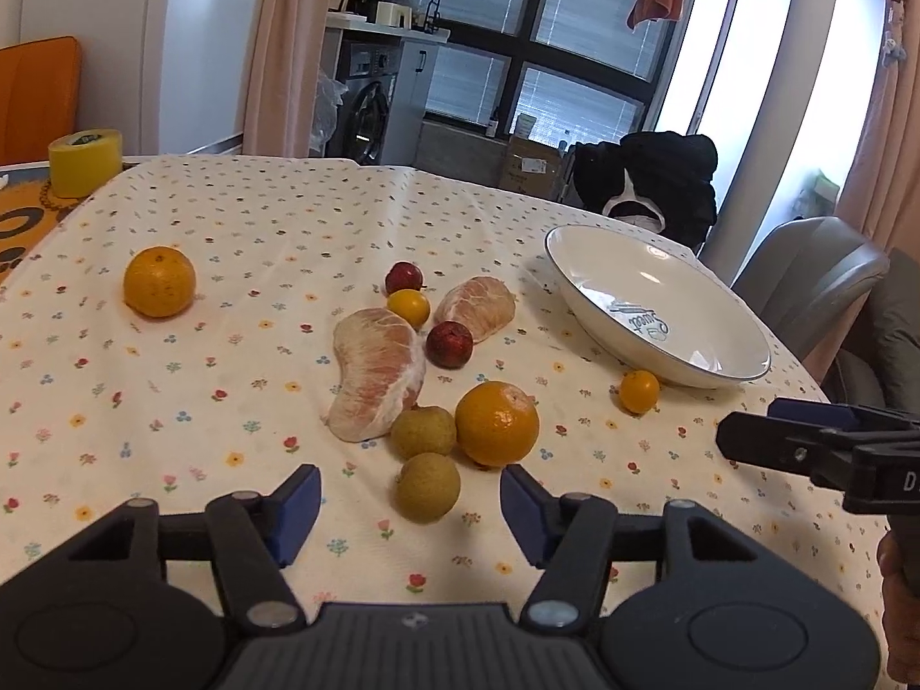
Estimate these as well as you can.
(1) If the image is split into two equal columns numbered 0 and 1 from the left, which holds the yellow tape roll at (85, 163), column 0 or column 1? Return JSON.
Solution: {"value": "column 0"}
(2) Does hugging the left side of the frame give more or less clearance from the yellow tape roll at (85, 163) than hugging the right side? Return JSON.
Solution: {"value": "less"}
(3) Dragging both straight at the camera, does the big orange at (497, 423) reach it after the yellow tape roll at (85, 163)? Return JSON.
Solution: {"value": "no"}
